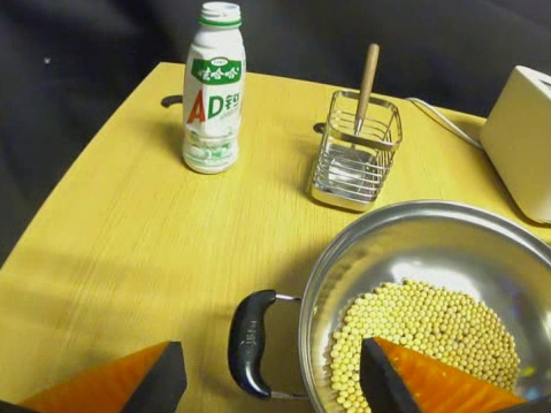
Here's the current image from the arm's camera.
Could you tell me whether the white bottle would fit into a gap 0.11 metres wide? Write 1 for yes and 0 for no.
1
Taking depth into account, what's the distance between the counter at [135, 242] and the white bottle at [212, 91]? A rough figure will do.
The Euclidean distance from the counter to the white bottle measures 0.18 metres.
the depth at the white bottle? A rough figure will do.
The white bottle sits 0.34 metres from the camera.
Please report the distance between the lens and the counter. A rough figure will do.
The camera's distance to the counter comes out to 0.31 metres.
